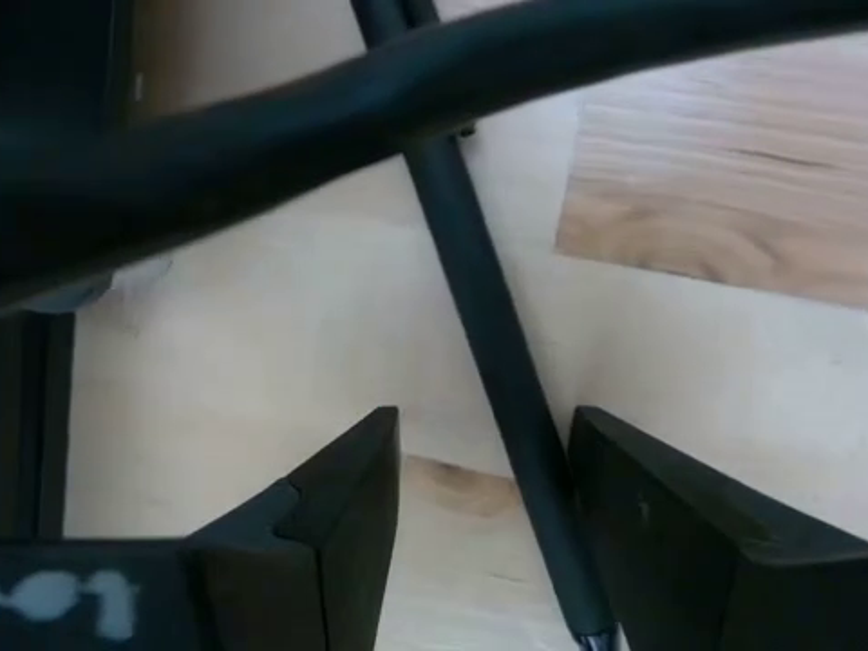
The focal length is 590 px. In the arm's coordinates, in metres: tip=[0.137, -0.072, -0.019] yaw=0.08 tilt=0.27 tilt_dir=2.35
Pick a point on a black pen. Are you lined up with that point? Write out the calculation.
Black pen: pixel (489, 362)
Going straight down, the gripper lands at: (493, 433)
Gap right in the picture ≈ 0.000 m
Gap up in the picture ≈ 0.013 m
Picture right, in the arm's axes = (cos(yaw), sin(yaw)) = (cos(0.08), sin(0.08)) = (0.997, 0.080)
Picture up, in the arm's axes = (-sin(yaw), cos(yaw)) = (-0.080, 0.997)
Move = gap right × picture right + gap up × picture up = 0.000 × (0.997, 0.080) + 0.013 × (-0.080, 0.997) = (-0.001, 0.013) m
Target = tip + move = (0.137, -0.072) + (-0.001, 0.013) = (0.136, -0.059) m
Length of the move = √((-0.001)² + 0.013²) = 0.013 m
Lined up (within 0.02 m)? 0.013 < 0.02, so yes
